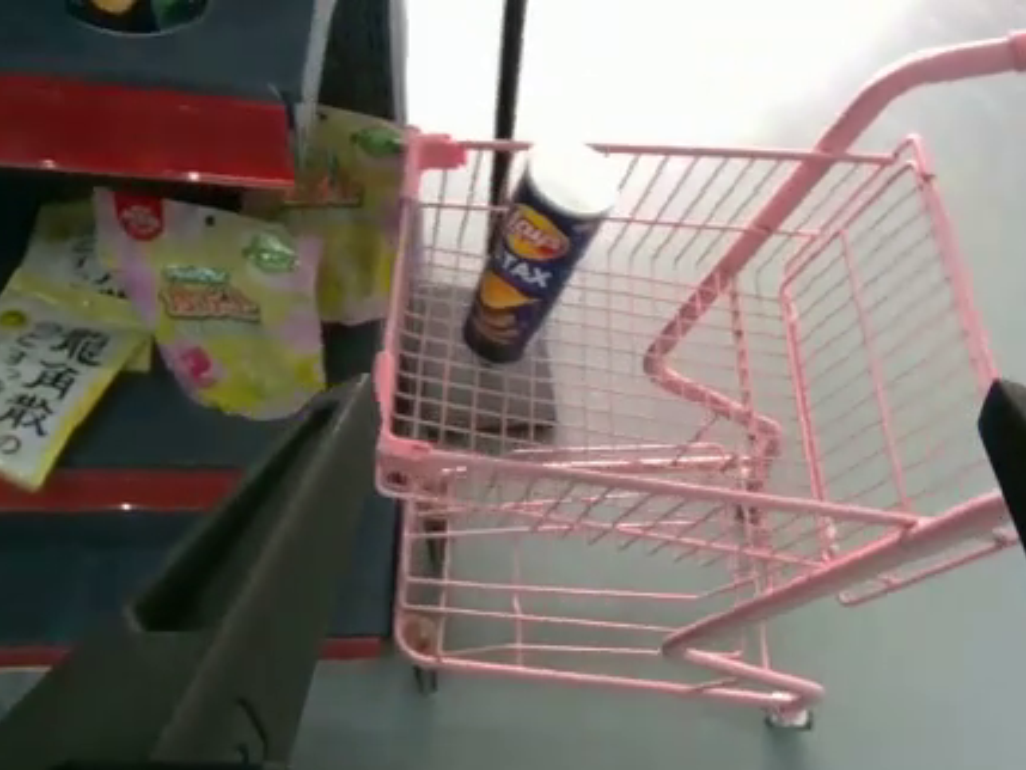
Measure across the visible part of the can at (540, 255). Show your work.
Actual size ~ 6.1 cm
Edge pixels: (498, 237), (575, 270)
Size in pixels = sqrt((575 - 498)**2 + (270 - 237)**2) = 84 px
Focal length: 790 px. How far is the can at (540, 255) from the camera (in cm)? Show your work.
Depth = focal length * actual size / size in pixels = 790 * 6.1 / 84 = 57.4 cm
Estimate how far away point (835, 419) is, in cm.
156.2
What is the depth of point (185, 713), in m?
0.068
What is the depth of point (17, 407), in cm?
66.2
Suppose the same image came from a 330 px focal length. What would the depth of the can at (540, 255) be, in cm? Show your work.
Depth = focal length * actual size / size in pixels = 330 * 6.1 / 84 = 24.0 cm
